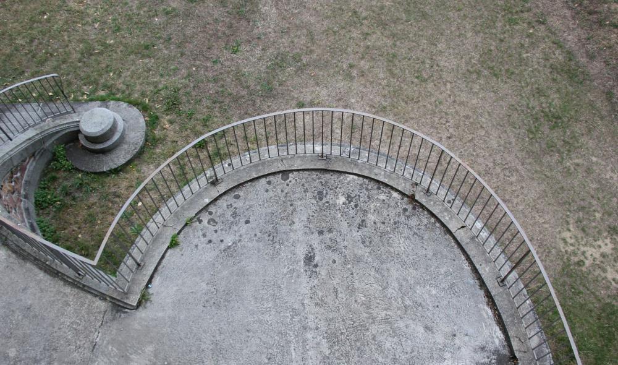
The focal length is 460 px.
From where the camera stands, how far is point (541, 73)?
10484 millimetres

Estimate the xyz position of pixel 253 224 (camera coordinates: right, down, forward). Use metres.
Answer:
(-0.94, 0.72, 7.89)

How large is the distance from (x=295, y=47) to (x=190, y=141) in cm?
347

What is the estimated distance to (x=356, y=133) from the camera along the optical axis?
967 centimetres

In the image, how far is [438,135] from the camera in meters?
9.59

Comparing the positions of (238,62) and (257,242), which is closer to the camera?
(257,242)

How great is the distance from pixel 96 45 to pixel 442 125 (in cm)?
819

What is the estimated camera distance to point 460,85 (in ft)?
33.9

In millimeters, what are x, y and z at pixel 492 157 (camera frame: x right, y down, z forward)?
(3658, -500, 9266)

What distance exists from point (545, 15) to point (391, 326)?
8.97 m

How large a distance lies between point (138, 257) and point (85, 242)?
1.53 metres

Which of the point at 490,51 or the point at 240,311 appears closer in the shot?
the point at 240,311

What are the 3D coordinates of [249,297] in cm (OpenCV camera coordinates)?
(-91, 178, 716)

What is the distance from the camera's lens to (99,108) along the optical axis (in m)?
9.23

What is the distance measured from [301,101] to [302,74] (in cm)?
81

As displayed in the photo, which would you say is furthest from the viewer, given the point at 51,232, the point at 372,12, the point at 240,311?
the point at 372,12

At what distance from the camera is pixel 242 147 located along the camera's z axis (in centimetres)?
941

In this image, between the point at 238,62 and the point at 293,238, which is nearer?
the point at 293,238

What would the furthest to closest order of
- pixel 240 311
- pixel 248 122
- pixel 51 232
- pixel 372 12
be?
pixel 372 12 > pixel 248 122 > pixel 51 232 > pixel 240 311

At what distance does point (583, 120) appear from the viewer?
9.72 m

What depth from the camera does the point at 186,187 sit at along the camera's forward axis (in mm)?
8367

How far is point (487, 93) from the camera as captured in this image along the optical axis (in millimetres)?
10211

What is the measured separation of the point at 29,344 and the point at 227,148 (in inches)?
171
